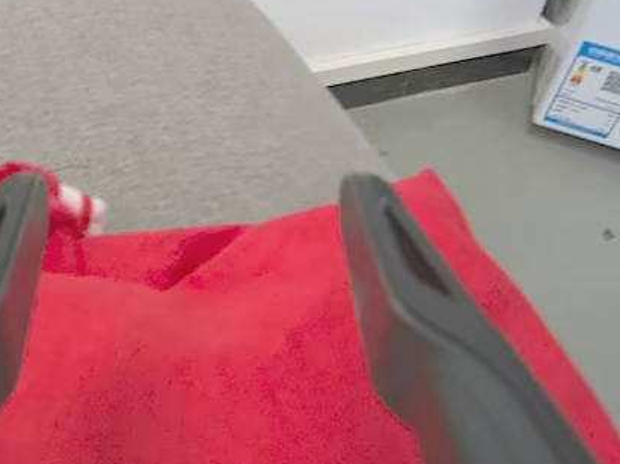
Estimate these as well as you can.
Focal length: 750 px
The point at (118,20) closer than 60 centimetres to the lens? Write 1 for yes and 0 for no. 1
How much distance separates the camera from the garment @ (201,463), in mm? 165 millimetres
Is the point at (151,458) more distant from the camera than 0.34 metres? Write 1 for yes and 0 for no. 0
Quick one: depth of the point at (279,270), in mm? 195 millimetres
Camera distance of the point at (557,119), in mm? 930 millimetres
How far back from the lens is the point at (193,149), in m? 0.292 metres
